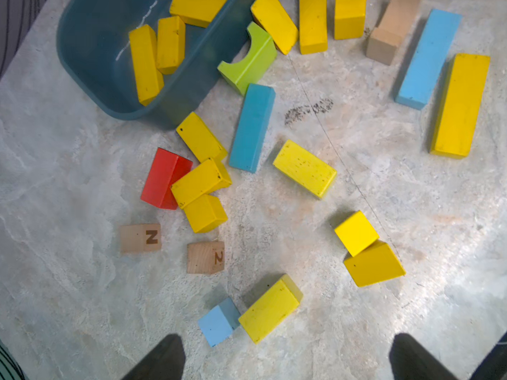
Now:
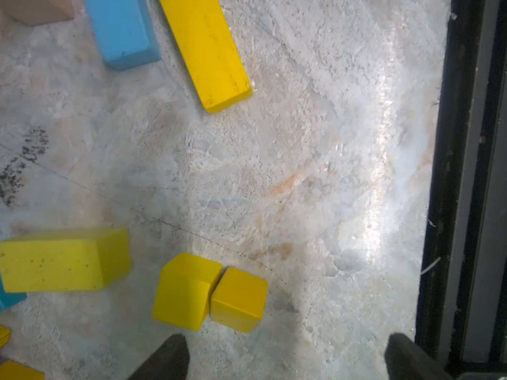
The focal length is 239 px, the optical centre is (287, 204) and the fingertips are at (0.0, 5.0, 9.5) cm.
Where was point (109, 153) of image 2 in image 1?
[357, 135]
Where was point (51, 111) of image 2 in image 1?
[344, 97]
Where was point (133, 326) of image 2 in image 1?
[295, 231]
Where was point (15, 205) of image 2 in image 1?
[288, 126]
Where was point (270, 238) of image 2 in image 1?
[413, 242]
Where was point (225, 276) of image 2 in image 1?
[380, 242]
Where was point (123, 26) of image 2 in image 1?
[421, 86]
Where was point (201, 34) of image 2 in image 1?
[458, 114]
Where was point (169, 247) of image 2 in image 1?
[350, 204]
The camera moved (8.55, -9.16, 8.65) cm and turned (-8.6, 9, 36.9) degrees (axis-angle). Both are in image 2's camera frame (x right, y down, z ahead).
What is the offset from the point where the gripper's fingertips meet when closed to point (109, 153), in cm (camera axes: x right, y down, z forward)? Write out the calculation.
In image 1: (357, 135)
Lens distortion: small
With the camera's turn undone = (357, 135) rotated by (8.6, -9, -36.9) degrees = (255, 80)
Parallax in x = 255 - 109 = 146 px
Pixels from centre = 255 - 287 = -32 px
Depth = (focal length * move right - pixels from centre * move ahead) / parallax = (239 * 8.55 - (-32) * 8.65) / 146 = (2043.45 - (-276.8)) / 146 = 2320.25 / 146 = 15.9 cm
Right of the camera ≈ -11.9 cm
Down from the camera ≈ -3.2 cm
Offset = (right, down, depth) - fingertips = (-11.9, -3.2, 15.9) - (0.0, 5.0, 9.5) = (-11.9, -8.2, 6.4) cm
Would closing now pinch that exact spot? no
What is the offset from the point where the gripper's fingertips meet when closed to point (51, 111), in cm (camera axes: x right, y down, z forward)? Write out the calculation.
In image 1: (344, 97)
Lens distortion: small
With the camera's turn undone = (344, 97) rotated by (8.6, -9, -36.9) degrees = (218, 51)
Parallax in x = 218 - 51 = 167 px
Pixels from centre = 218 - 287 = -69 px
Depth = (focal length * move right - pixels from centre * move ahead) / parallax = (239 * 8.55 - (-69) * 8.65) / 167 = (2043.45 - (-596.85)) / 167 = 2640.3 / 167 = 15.8 cm
Right of the camera ≈ -15.6 cm
Down from the camera ≈ -5.8 cm
Offset = (right, down, depth) - fingertips = (-15.6, -5.8, 15.8) - (0.0, 5.0, 9.5) = (-15.6, -10.8, 6.3) cm
Would closing now pinch that exact spot? no
